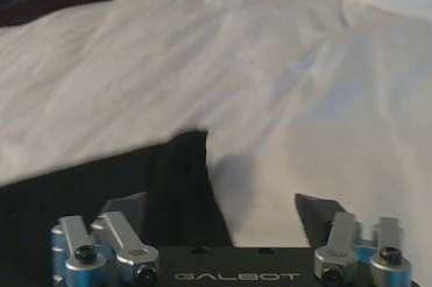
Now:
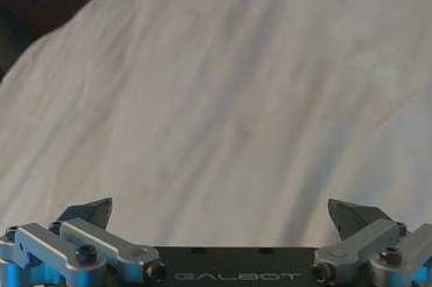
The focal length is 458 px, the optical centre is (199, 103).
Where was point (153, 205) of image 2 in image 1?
[84, 124]
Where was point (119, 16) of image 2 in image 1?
[82, 25]
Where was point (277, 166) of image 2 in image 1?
[177, 113]
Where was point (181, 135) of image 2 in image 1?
[116, 93]
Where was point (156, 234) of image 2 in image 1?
[83, 137]
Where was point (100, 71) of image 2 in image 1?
[57, 54]
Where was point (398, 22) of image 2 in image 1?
[277, 55]
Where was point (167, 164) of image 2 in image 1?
[100, 106]
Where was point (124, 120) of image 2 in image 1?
[71, 83]
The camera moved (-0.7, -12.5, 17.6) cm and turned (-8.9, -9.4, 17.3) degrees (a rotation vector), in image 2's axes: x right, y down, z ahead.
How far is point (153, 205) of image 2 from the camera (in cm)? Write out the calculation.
In image 1: (84, 124)
Lens distortion: small
With the camera's turn undone = (84, 124) rotated by (8.9, 9.4, -17.3) degrees = (161, 75)
Shift in y = 75 - 205 = -130 px
Pixels from centre = 75 - 103 = -28 px
Depth = (focal length * move down - pixels from centre * move ahead) / shift = (458 * (-12.5) - (-28) * 17.6) / (-130) = (-5725 - (-492.8)) / (-130) = -5232.2 / (-130) = 40.2 cm
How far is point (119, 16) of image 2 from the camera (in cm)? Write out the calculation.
In image 1: (82, 25)
Lens distortion: small
With the camera's turn undone = (82, 25) rotated by (8.9, 9.4, -17.3) degrees = (128, -18)
Shift in y = -18 - 16 = -34 px
Pixels from centre = -18 - 103 = -121 px
Depth = (focal length * move down - pixels from centre * move ahead) / shift = (458 * (-12.5) - (-121) * 17.6) / (-34) = (-5725 - (-2129.6)) / (-34) = -3595.4 / (-34) = 105.7 cm
